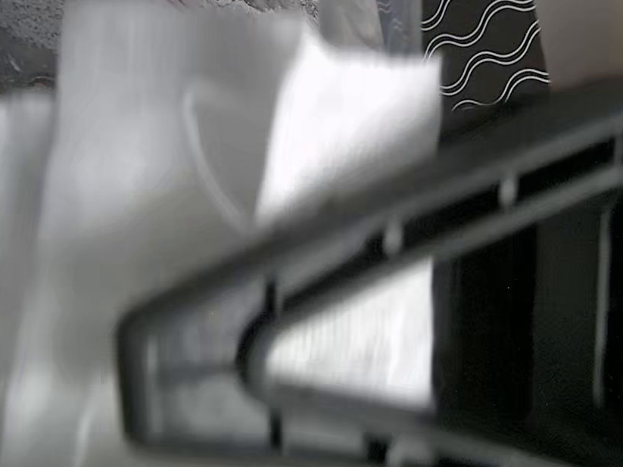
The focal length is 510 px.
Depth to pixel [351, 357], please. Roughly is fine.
0.07 m
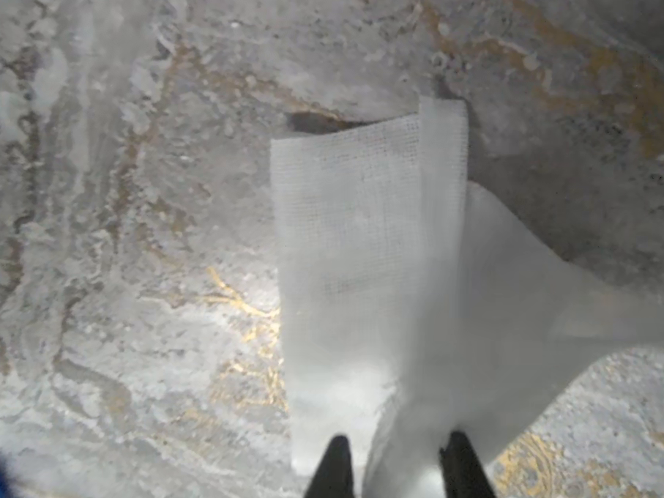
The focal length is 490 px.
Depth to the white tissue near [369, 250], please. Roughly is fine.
0.12 m
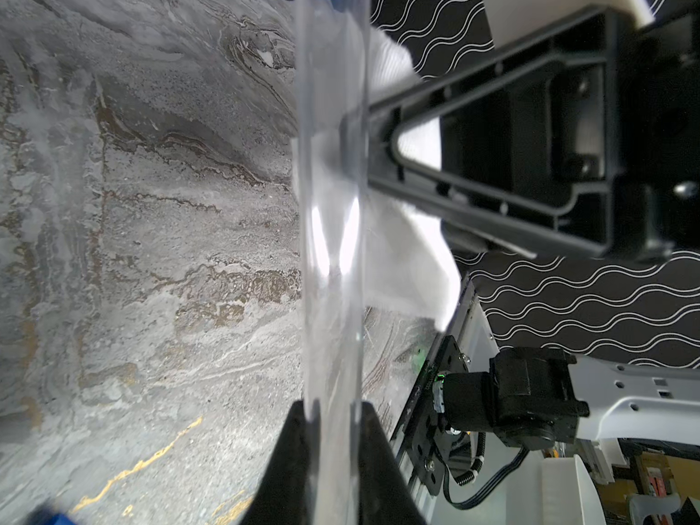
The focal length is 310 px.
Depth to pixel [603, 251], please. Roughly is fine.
0.11 m
